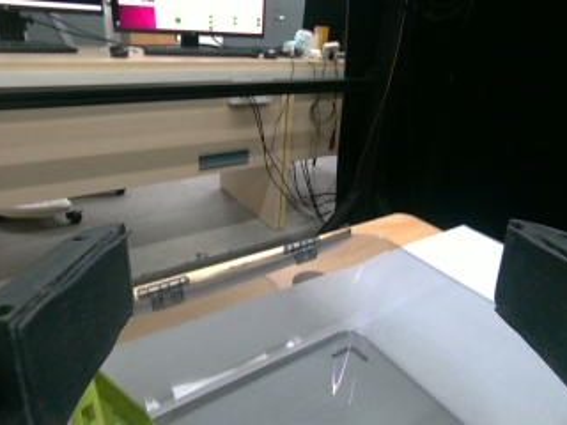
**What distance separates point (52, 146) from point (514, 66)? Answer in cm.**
141.5 cm

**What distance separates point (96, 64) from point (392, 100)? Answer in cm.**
95.2 cm

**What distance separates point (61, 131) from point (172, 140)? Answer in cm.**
35.2 cm

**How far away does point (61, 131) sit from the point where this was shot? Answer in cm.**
114.0 cm

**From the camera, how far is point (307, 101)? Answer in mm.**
1579 mm

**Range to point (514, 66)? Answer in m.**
1.152 m

